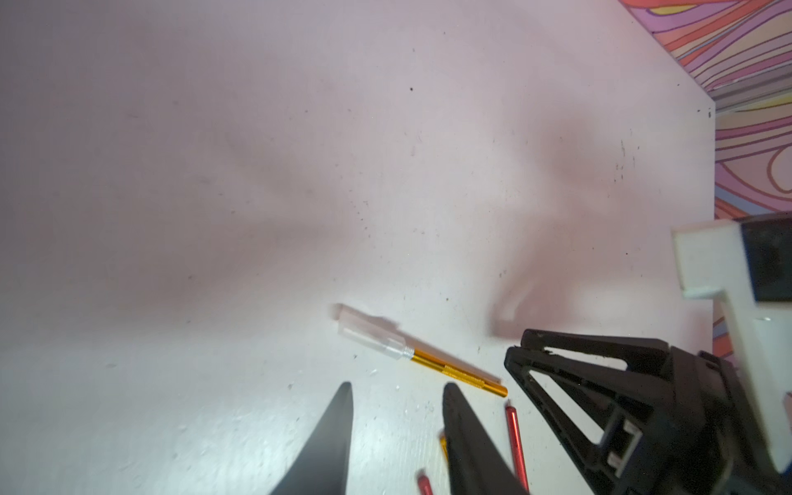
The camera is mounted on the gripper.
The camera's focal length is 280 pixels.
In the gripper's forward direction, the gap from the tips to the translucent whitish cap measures 2 inches.
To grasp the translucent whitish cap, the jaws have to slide left.
